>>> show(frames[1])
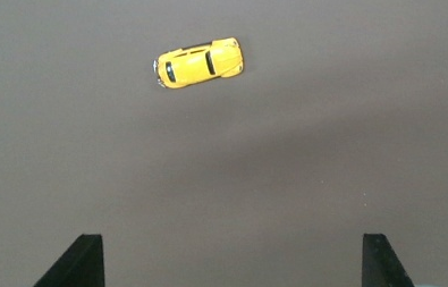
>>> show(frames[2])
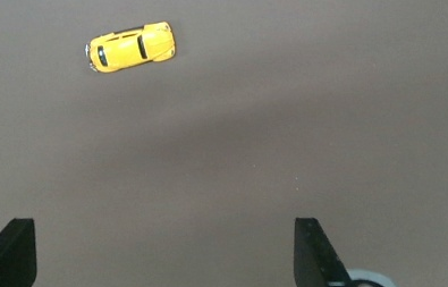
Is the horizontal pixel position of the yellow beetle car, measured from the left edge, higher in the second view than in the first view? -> No.
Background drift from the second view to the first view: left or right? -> Right.
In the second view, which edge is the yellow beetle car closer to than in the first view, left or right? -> Left.
